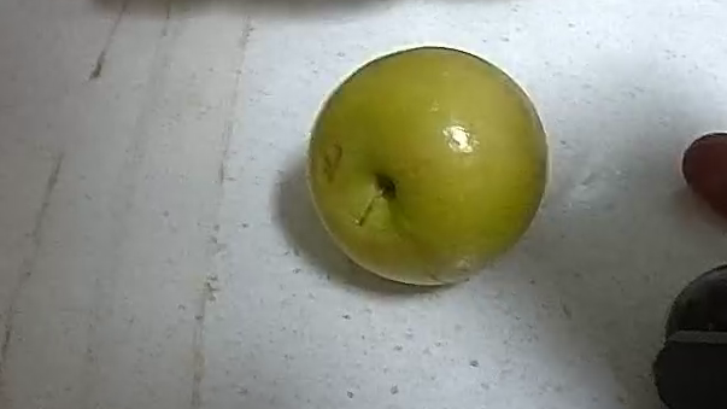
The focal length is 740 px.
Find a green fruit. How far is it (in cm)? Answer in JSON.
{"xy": [427, 146], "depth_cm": 13.0}
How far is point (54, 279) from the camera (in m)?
0.157
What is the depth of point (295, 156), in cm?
18.3
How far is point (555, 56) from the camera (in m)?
0.213
